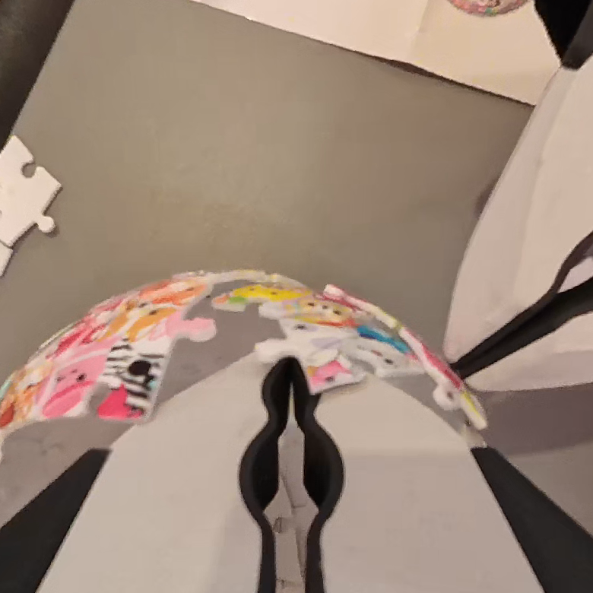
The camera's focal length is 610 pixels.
Q: What is the distance between the camera and the point at x=188, y=455? Answer in a sentence.
A: The point at x=188, y=455 has a depth from the camera of 91 millimeters.
Q: Let me know the depth of the point at x=36, y=552. Answer in a sentence.
A: Looking through the camera, the point at x=36, y=552 is about 73 millimeters away.
Q: the depth at the point at x=377, y=592? Answer in a sentence.
A: The point at x=377, y=592 sits 67 millimeters from the camera.
Q: I'd like the distance from the camera to the point at x=134, y=365. Answer in a sentence.
A: The depth of the point at x=134, y=365 is 106 millimeters.
Q: quick q: the point at x=188, y=313 under 200 millimeters from the cam?
A: Yes.
Q: is the point at x=300, y=467 behind the point at x=141, y=487 depth-wise
A: Yes.
